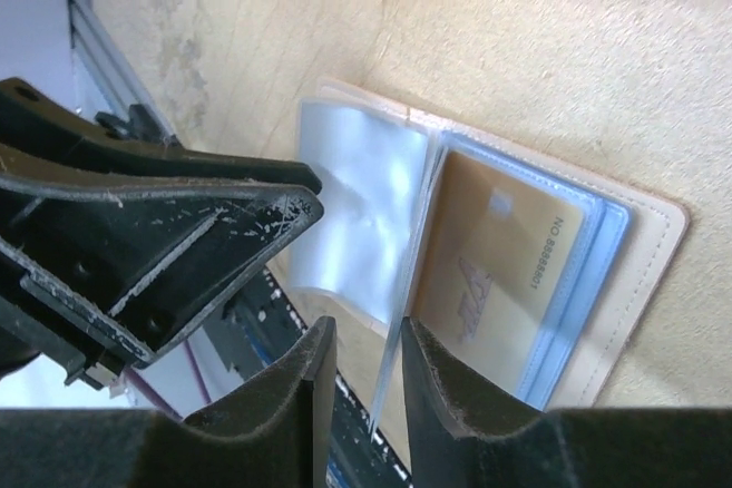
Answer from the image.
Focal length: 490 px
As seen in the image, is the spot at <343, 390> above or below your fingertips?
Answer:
Below
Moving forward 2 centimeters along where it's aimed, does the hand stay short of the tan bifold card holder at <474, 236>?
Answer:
Yes
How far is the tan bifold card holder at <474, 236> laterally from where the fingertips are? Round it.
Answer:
0.04 meters right
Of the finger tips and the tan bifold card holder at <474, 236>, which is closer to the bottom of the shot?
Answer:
The finger tips
